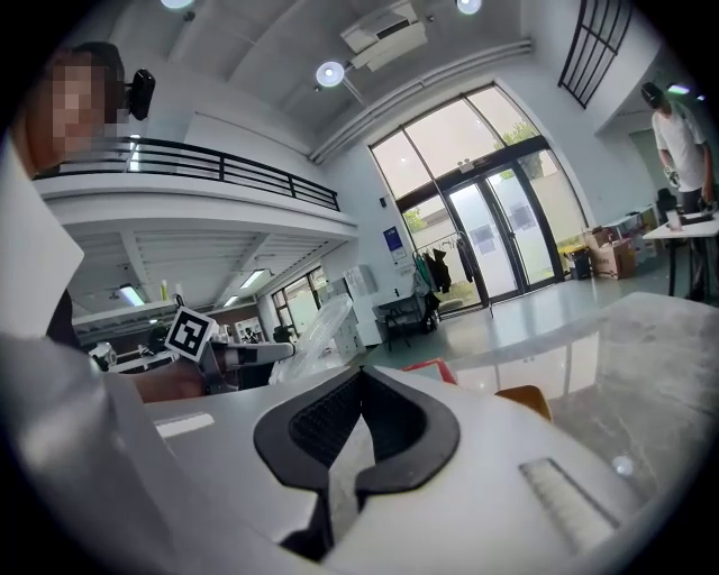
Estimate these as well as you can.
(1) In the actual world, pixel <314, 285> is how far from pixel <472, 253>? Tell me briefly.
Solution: That's roughly 4.12 m.
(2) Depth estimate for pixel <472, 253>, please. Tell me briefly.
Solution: The depth is 2.81 m.
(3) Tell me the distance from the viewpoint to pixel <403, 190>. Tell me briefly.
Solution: Maybe 3.31 m.
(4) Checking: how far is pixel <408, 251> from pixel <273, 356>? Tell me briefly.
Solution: Estimated: 3.23 m.
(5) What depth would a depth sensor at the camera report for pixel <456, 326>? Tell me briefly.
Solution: Maybe 2.62 m.
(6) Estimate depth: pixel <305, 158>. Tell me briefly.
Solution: Around 3.48 m.
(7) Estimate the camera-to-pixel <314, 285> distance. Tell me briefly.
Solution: 4.91 m from the camera.
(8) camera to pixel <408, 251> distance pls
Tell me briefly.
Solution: 3.20 m or so.
